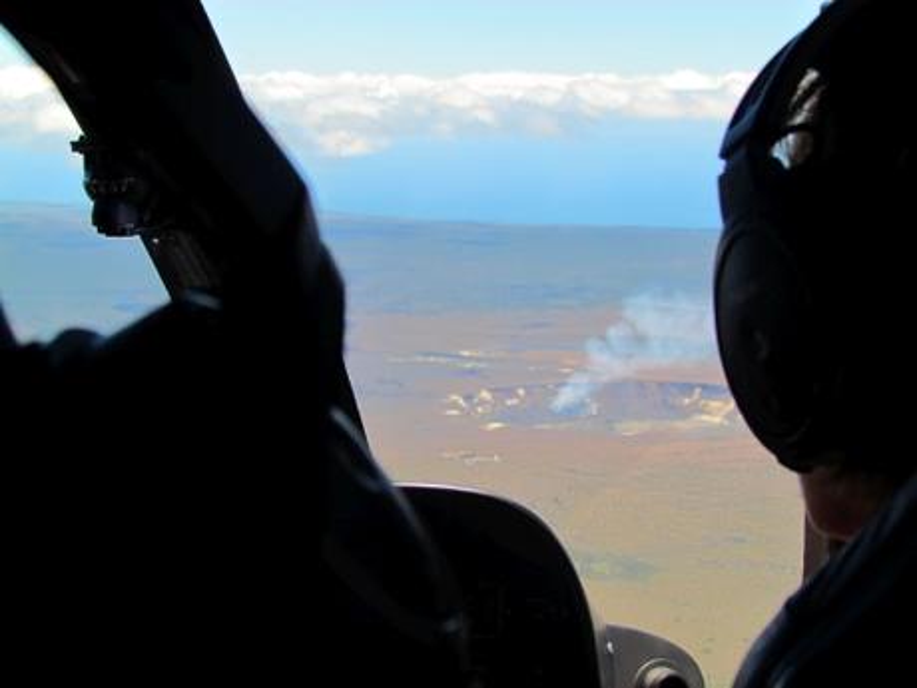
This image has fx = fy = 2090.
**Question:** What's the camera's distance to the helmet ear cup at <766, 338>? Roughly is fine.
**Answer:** ~33 inches

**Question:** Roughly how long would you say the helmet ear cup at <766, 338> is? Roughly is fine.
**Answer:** ~4 inches

